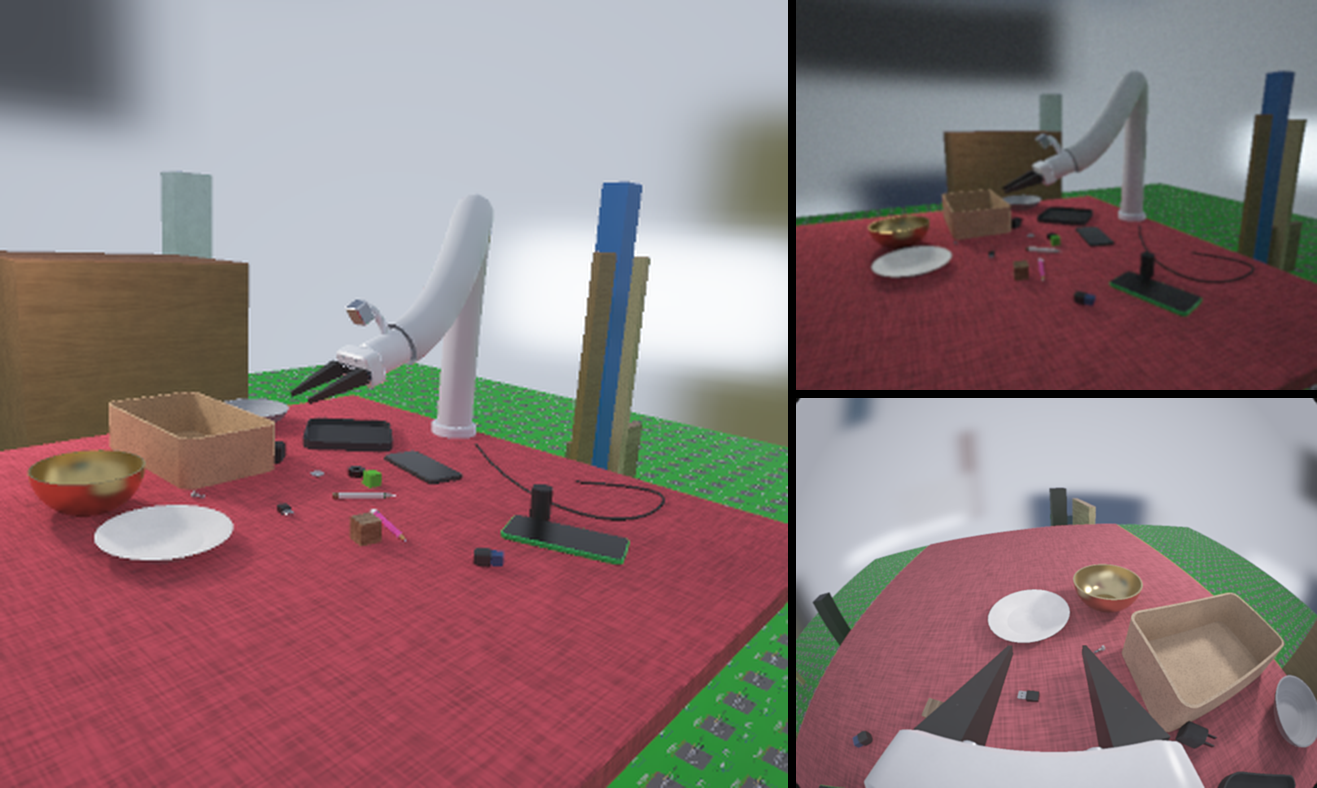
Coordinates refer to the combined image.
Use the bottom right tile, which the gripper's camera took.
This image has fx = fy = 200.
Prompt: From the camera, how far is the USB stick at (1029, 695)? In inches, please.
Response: 9.8

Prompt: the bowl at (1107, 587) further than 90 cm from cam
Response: No

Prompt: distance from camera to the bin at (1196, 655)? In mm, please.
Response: 286

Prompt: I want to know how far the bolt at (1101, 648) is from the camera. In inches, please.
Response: 12.6

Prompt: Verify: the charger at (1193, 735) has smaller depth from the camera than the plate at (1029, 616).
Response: Yes

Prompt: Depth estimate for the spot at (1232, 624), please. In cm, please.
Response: 31.7

